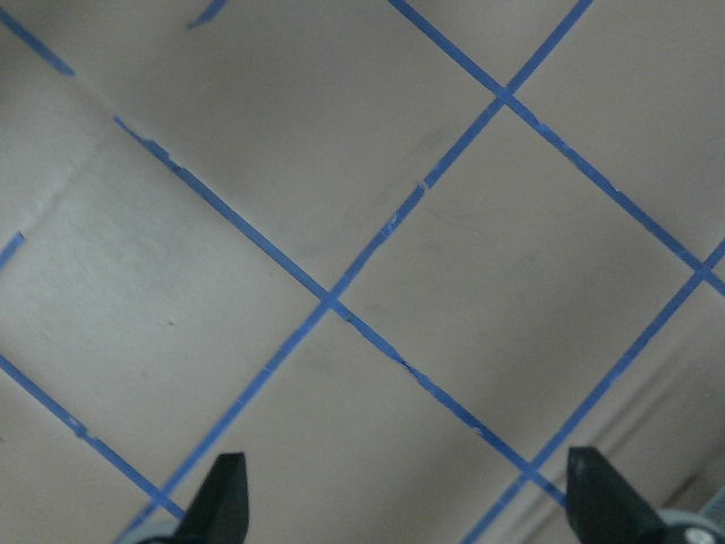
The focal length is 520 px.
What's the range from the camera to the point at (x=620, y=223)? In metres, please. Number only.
0.466

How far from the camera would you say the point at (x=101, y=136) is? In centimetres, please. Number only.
46.8

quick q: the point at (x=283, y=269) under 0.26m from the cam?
No

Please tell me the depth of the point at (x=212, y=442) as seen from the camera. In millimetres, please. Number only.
477

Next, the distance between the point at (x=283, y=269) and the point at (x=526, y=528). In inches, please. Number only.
12.7

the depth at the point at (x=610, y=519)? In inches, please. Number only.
4.7

